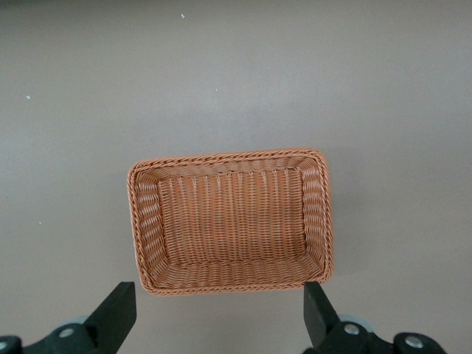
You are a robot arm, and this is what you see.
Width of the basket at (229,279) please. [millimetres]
About 233 mm across.

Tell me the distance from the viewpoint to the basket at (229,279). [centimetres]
Depth: 50.5 cm.

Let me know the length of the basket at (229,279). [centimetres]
around 34.0 cm

